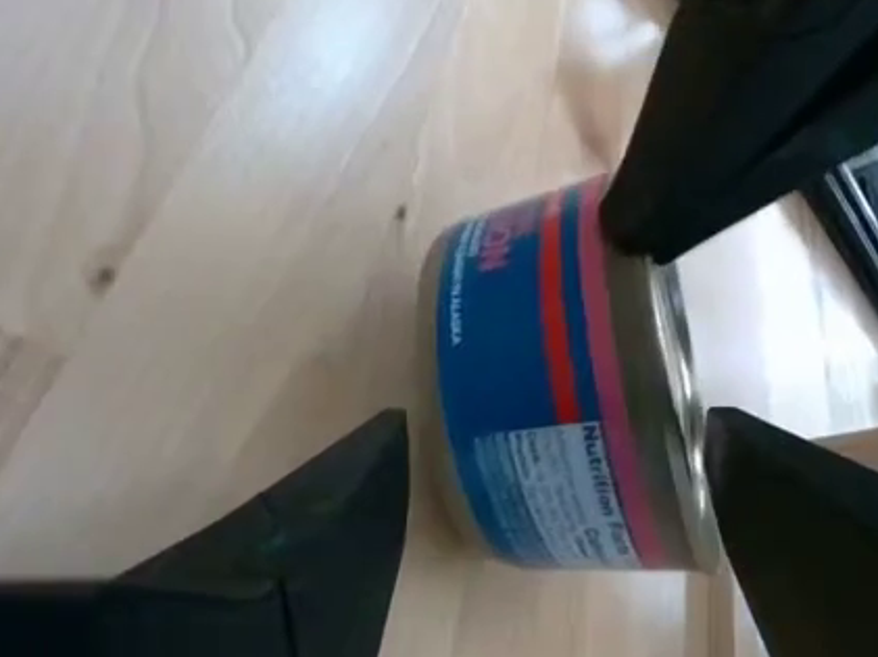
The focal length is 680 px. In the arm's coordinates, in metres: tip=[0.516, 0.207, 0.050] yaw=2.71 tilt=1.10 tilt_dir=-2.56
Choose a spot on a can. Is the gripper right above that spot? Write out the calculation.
Can: at (562, 401)
Spot straight below the gripper: (512, 459)
Offset right in the image ≈ 0.001 m
Offset up in the image ≈ 0.008 m
Image right, in the arm's axes = (cos(yaw), sin(yaw)) = (cos(2.71), sin(2.71)) = (-0.908, 0.418)
Image up, in the arm's axes = (-sin(yaw), cos(yaw)) = (-0.418, -0.908)
Move = offset right × image right + offset up × image up = 0.001 × (-0.908, 0.418) + 0.008 × (-0.418, -0.908) = (-0.004, -0.007) m
New position = tip + move = (0.516, 0.207) + (-0.004, -0.007) = (0.512, 0.200) m
Length of the move = √((-0.004)² + (-0.007)²) = 0.008 m
Lined up (within 0.02 m)? 0.008 < 0.02, so yes
